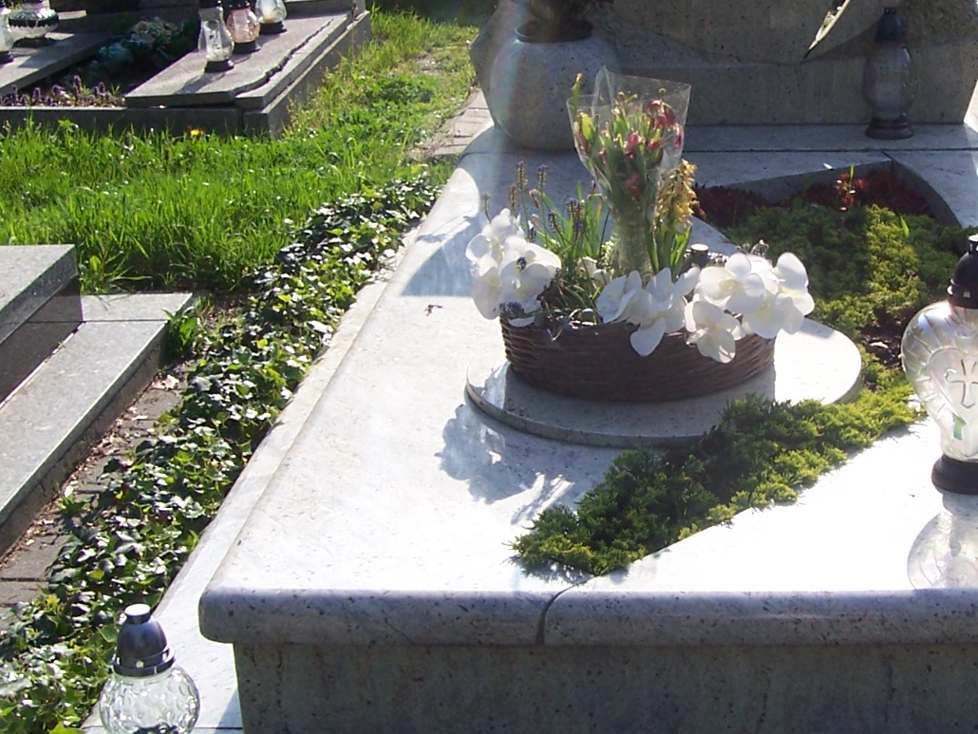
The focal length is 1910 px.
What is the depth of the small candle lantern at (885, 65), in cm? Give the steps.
Endpoints: (886, 8), (896, 139)
Real size ≈ 27.7 cm
Size in pixels = √((896 − 886)² + (139 − 8)²) = 131 px
Depth = focal length × real size ÷ size in pixels = 1910 × 27.7 ÷ 131 = 403.9 cm
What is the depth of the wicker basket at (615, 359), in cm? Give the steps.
Endpoints: (506, 358), (772, 363)
Real size ≈ 37.5 cm
Size in pixels = √((772 − 506)² + (363 − 358)²) = 266 px
Depth = focal length × real size ÷ size in pixels = 1910 × 37.5 ÷ 266 = 269.3 cm
